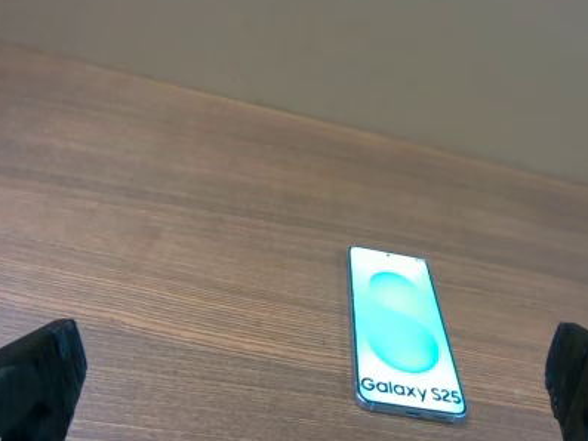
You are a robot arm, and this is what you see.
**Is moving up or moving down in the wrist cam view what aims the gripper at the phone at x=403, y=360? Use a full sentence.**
For pointing at the phone at x=403, y=360, the required shift in the wrist image is down.

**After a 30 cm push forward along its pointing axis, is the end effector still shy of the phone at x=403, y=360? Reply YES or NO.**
NO

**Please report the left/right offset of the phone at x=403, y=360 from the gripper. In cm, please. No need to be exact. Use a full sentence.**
Measured sideways from the fingers, the position of the phone at x=403, y=360 is 5 cm right.

